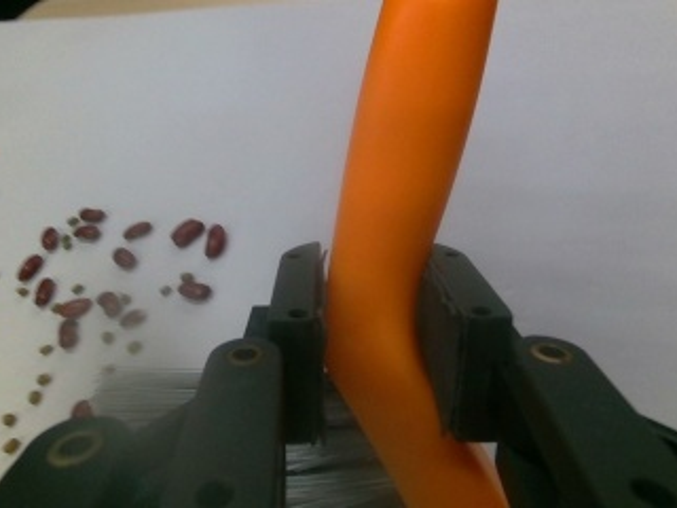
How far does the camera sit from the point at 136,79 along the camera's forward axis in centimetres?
33.7

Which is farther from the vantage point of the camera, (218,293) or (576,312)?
(218,293)

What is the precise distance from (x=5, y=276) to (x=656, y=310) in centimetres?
29.7

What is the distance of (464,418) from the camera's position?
0.077 metres

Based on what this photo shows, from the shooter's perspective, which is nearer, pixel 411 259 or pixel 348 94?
pixel 411 259

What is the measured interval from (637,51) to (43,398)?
1.028 feet

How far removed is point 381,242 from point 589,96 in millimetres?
183

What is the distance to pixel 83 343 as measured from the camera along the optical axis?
20.0cm

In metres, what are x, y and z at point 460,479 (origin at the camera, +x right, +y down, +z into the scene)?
(0.022, 0.040, 0.082)

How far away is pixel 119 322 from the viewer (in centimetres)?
20.1

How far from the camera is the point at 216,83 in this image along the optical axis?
0.997 feet

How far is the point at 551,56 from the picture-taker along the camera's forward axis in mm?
238

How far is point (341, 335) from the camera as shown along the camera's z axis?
8.9 centimetres

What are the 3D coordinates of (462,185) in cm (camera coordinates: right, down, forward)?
(5.4, -3.0, 20.2)

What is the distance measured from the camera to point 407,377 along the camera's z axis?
86 mm

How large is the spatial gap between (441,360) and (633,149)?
0.163 meters

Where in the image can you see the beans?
(125, 259)

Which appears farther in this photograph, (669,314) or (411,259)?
(669,314)
